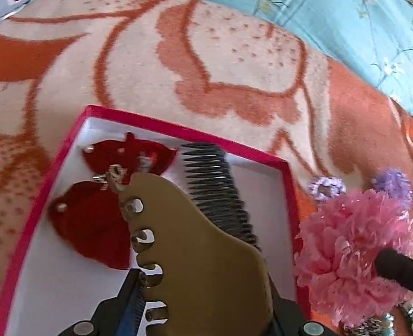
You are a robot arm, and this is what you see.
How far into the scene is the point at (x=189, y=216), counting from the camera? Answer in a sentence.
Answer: The point at (x=189, y=216) sits 0.110 m from the camera.
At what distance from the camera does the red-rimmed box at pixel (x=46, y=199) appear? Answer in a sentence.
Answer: In this image, the depth of the red-rimmed box at pixel (x=46, y=199) is roughly 0.176 m.
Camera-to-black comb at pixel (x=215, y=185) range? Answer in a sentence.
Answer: Relative to the camera, the black comb at pixel (x=215, y=185) sits at a depth of 0.249 m.
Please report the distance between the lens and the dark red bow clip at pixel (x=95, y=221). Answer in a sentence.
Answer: The dark red bow clip at pixel (x=95, y=221) lies at roughly 0.177 m from the camera.
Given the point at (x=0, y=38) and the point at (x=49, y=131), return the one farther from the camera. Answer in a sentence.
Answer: From the camera's viewpoint, the farther of the point at (x=0, y=38) and the point at (x=49, y=131) is the point at (x=0, y=38).
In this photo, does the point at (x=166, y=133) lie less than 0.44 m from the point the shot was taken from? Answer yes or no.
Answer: yes
